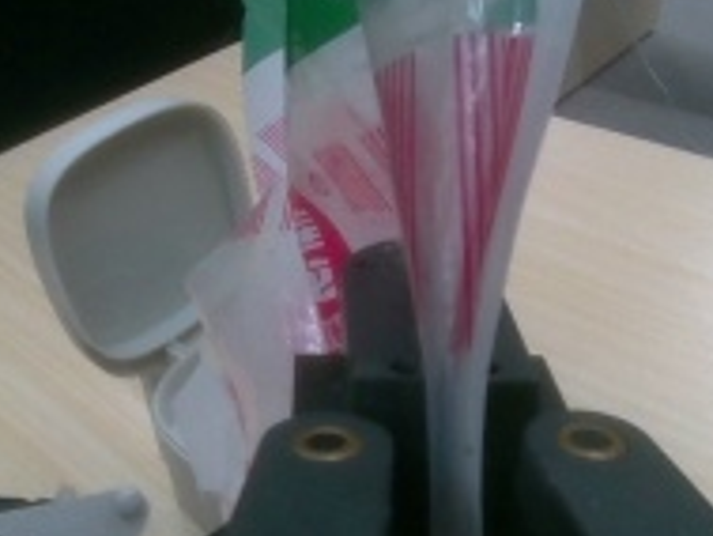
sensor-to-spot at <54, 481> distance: 361 millimetres
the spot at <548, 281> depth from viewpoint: 448 millimetres
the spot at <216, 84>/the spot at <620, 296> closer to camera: the spot at <620, 296>
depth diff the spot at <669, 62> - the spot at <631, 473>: 2146 millimetres
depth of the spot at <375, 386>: 82 millimetres
